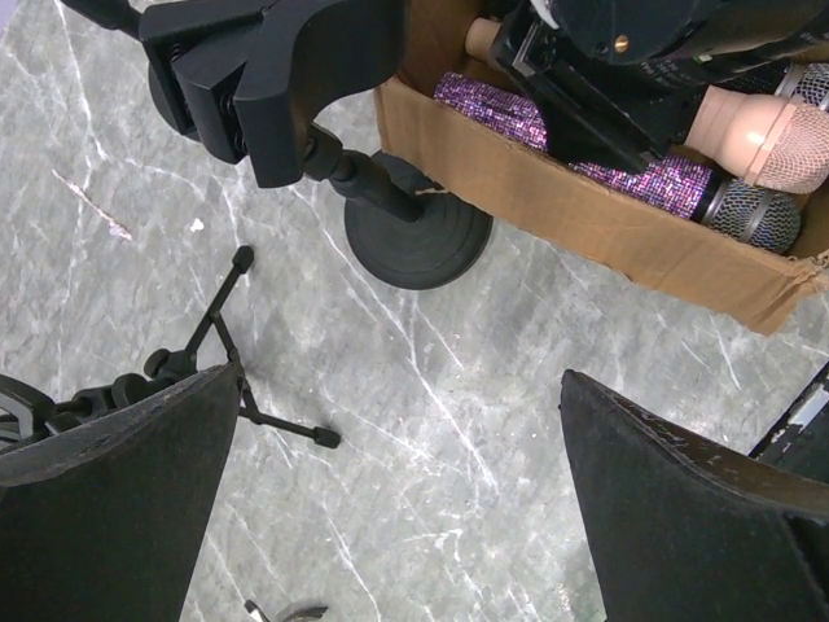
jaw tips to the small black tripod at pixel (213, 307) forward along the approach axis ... 17.6 cm
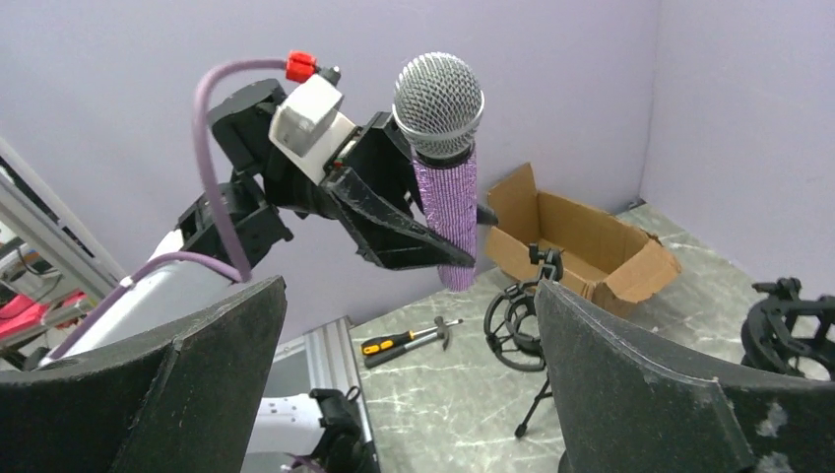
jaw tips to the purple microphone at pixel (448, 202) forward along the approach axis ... 11.6 cm
